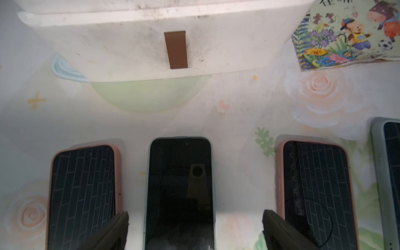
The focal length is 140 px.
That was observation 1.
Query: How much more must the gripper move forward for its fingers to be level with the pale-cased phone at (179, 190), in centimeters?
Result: around 4.7 centimetres
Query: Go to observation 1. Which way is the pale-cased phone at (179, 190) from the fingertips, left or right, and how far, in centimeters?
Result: left by 1.7 centimetres
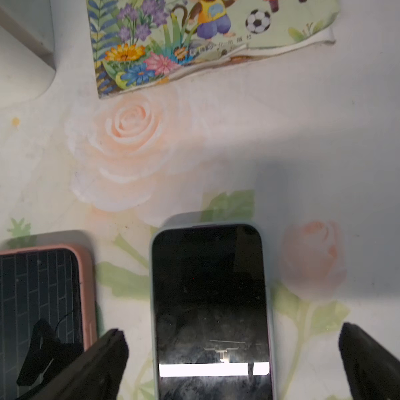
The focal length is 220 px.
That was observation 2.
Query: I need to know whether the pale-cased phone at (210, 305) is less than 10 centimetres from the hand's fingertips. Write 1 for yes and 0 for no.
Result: 1
